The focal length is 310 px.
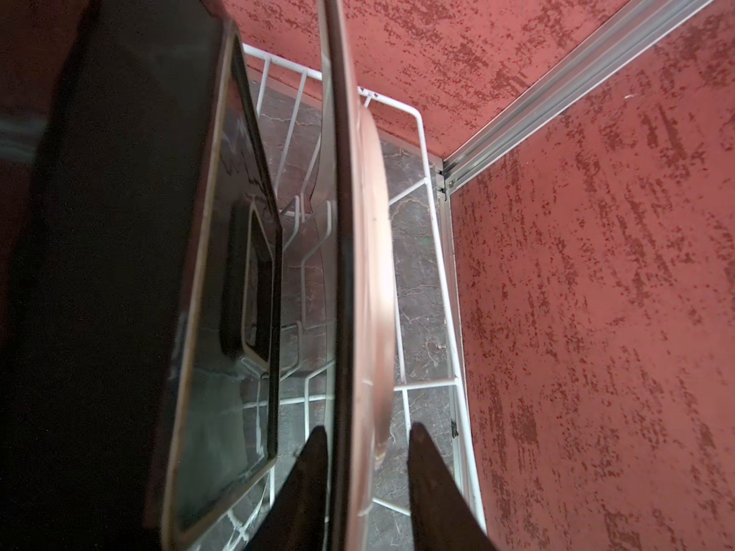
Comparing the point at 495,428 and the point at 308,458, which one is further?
the point at 495,428

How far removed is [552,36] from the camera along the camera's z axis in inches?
12.32

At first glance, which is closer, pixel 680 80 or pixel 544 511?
pixel 680 80

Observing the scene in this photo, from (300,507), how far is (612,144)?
0.394 meters

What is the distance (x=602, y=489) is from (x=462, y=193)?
0.368 m

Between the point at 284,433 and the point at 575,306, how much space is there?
297 mm

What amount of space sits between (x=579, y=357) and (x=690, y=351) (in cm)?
8.0

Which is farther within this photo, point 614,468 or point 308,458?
point 614,468

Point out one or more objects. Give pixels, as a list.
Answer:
- square plate [358,239]

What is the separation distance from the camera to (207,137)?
8.1 cm

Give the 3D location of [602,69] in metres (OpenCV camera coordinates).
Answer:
(0.242, -0.199, 0.318)

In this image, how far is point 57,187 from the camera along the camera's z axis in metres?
0.063

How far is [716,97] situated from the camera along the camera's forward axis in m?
0.248

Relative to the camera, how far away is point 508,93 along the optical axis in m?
0.377

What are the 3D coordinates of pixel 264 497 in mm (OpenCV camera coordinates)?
(-73, 147, 223)

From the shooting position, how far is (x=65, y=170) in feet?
0.209

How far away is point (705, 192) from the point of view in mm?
246

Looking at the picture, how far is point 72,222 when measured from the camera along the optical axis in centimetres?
6.3
